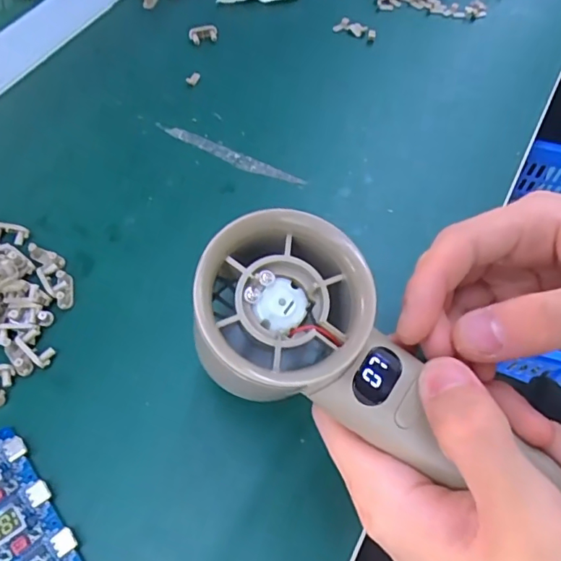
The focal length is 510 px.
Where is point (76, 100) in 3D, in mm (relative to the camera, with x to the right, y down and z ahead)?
(-124, -109, 308)

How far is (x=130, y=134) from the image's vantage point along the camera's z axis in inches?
11.80

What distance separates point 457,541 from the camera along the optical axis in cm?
14.9

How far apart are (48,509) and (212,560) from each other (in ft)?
0.222

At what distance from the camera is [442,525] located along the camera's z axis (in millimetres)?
153

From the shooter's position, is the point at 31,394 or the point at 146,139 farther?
the point at 146,139

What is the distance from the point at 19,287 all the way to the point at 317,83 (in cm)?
21.6

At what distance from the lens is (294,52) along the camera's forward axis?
342 mm

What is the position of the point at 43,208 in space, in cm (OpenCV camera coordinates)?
(-12.8, -3.9, 27.4)

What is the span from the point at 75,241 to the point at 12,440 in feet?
0.335

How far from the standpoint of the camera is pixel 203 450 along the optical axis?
0.217 m

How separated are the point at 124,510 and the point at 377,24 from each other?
340 mm

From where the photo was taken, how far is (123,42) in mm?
349

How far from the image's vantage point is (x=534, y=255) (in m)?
0.194

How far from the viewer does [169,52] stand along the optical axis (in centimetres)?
34.1

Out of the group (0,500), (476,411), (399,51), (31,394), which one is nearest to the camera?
(476,411)

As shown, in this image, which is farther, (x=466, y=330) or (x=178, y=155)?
(x=178, y=155)

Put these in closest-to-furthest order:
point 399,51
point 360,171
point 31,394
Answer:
1. point 31,394
2. point 360,171
3. point 399,51

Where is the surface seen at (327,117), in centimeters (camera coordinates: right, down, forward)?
(2.9, -10.1, 31.6)

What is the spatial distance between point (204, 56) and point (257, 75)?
40 mm

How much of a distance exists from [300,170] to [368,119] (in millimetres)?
61

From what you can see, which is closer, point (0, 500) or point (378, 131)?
point (0, 500)

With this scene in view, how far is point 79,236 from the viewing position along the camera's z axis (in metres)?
0.267
